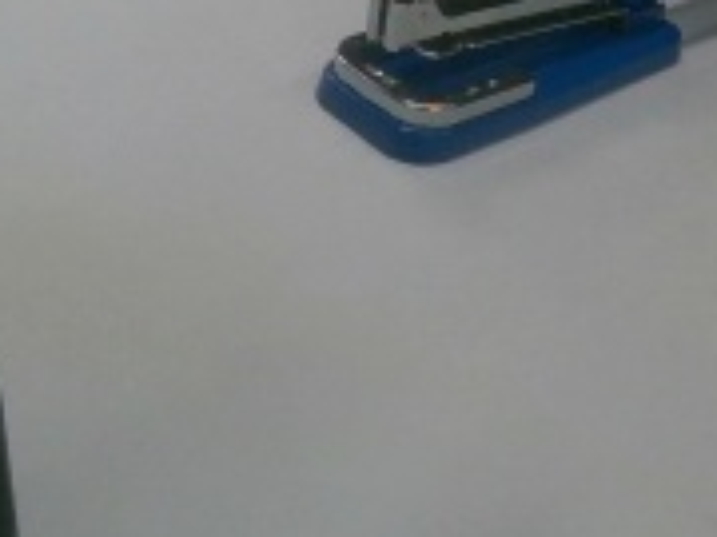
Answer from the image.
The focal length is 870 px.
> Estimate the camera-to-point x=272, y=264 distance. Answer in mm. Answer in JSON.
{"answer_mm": 225}
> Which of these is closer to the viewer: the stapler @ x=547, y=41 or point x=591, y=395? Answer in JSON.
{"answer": "point x=591, y=395"}
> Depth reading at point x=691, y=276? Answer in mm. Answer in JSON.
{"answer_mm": 235}
